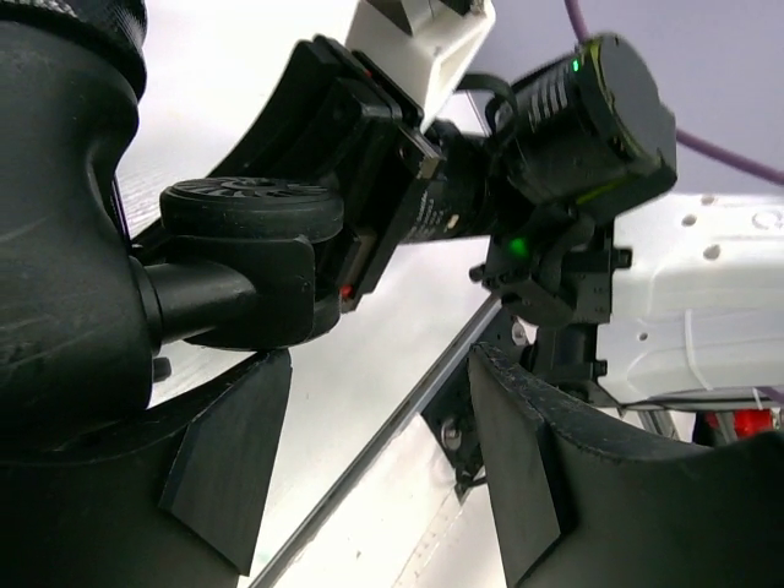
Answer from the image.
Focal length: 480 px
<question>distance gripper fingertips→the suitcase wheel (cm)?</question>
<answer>5.7 cm.</answer>
